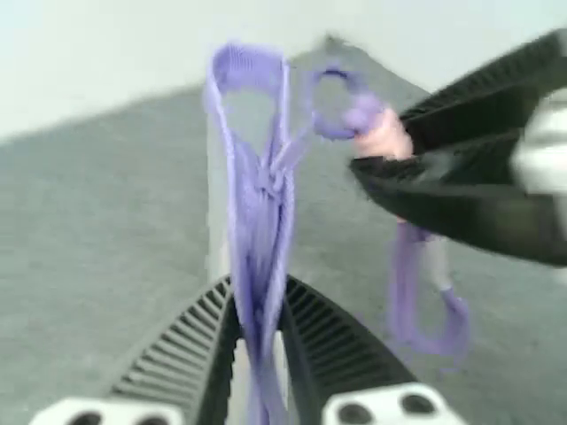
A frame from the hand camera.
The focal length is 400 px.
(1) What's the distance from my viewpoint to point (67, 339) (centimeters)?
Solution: 29.3 cm
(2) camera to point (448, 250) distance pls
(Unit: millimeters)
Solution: 411 mm
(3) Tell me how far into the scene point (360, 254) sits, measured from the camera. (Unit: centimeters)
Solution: 39.0 cm
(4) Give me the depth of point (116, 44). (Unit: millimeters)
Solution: 460 mm
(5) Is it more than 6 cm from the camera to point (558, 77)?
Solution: yep
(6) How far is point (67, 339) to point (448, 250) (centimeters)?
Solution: 35.2 cm
